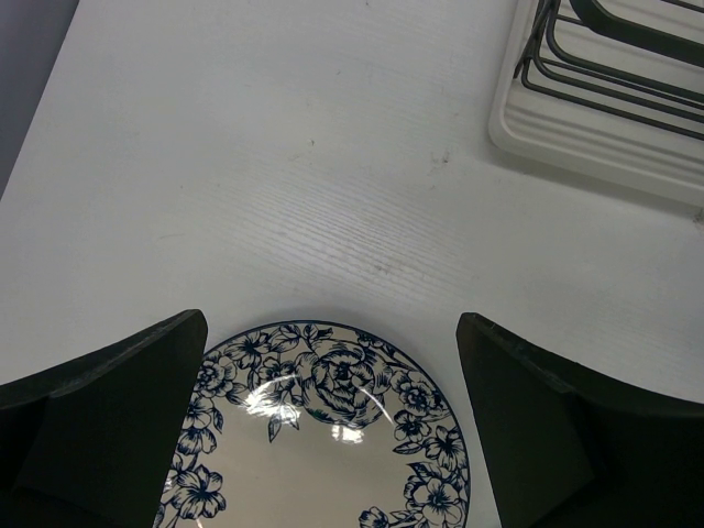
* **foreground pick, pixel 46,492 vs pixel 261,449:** Pixel 46,492
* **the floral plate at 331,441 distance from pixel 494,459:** 7.6 inches
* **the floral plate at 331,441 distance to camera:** 11.5 inches
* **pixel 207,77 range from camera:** 12.0 inches
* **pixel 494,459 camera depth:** 4.7 inches
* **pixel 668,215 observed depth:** 12.0 inches
